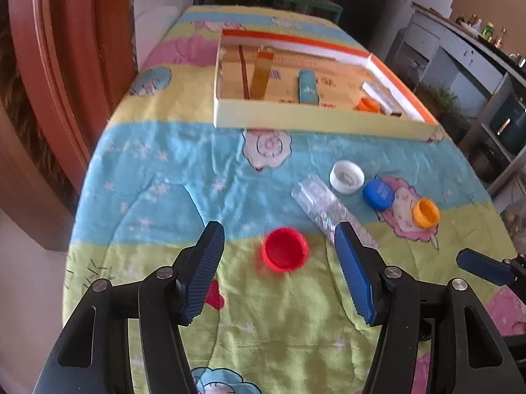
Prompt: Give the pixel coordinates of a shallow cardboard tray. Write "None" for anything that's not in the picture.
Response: [323, 122]

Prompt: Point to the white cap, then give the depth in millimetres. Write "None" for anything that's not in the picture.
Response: [346, 176], 212 millimeters

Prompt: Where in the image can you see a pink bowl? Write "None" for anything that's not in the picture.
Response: None

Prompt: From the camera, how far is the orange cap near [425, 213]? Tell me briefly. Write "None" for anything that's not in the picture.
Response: 205 millimeters from the camera.

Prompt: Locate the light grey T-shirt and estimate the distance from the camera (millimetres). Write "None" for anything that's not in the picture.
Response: None

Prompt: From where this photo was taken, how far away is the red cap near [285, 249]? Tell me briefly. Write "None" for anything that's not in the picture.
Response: Maybe 154 millimeters.

